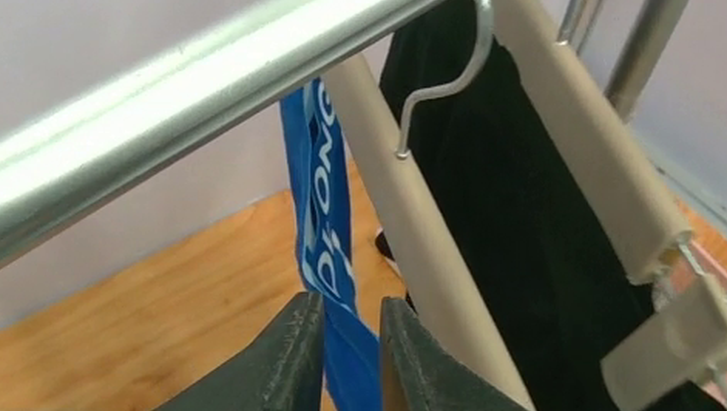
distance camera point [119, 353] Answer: 0.655 meters
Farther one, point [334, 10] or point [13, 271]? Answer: point [13, 271]
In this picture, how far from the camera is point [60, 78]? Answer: 0.515 meters
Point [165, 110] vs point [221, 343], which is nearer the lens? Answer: point [165, 110]
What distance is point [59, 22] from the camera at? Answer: 0.484 meters
